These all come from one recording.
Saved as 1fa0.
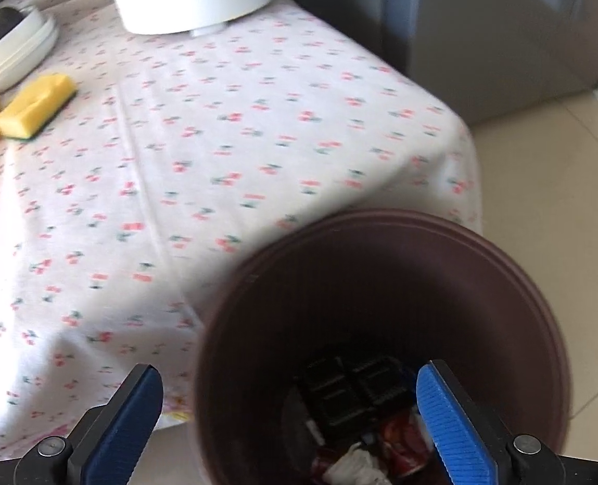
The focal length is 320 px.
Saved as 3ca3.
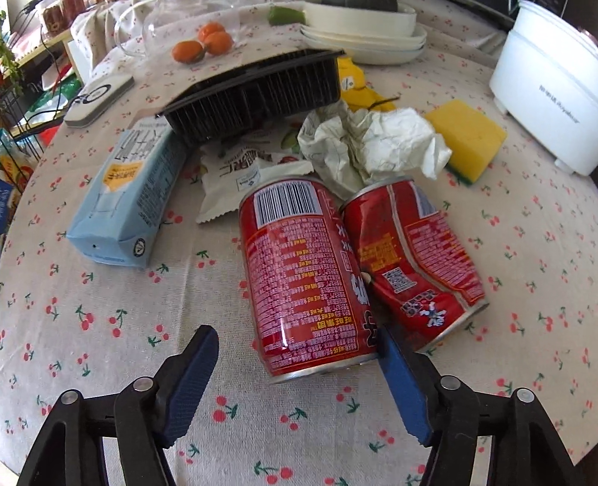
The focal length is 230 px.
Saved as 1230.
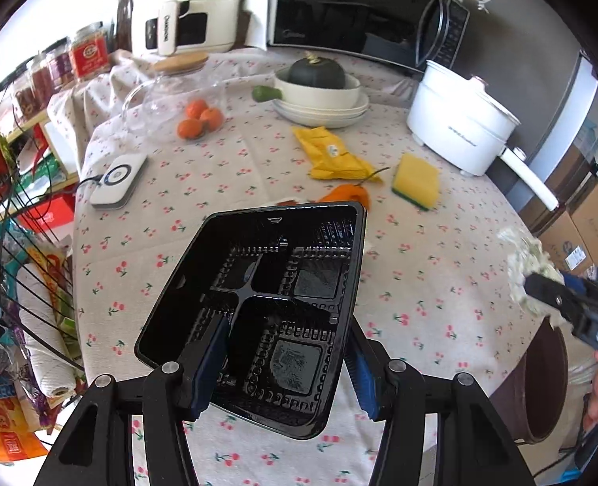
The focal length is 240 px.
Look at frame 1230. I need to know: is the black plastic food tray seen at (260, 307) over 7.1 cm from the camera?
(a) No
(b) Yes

b

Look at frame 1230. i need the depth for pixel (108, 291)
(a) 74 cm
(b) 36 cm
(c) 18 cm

c

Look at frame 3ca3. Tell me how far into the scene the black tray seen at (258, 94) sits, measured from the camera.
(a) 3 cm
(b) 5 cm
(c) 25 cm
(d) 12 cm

d

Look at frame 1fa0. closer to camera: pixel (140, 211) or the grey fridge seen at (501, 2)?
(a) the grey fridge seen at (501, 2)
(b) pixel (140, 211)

b

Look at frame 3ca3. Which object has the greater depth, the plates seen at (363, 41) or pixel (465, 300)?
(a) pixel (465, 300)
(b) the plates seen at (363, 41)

b

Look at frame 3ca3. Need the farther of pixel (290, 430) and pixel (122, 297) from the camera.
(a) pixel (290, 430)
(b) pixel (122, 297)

b

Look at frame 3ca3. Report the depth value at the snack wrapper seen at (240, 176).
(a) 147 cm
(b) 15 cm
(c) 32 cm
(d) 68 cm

b

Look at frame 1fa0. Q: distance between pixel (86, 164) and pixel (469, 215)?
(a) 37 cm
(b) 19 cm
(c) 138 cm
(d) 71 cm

a

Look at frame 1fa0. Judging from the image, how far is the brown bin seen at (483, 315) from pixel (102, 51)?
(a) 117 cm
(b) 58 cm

b

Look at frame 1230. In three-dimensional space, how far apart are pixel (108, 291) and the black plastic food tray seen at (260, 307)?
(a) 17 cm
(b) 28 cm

a

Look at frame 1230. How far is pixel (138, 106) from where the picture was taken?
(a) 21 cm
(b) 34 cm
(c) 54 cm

b

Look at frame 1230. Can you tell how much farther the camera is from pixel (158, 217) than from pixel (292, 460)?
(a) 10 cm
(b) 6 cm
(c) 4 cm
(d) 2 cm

a

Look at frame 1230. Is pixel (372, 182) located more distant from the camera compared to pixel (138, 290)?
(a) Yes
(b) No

a

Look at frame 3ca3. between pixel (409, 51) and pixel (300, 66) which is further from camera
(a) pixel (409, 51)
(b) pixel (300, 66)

a

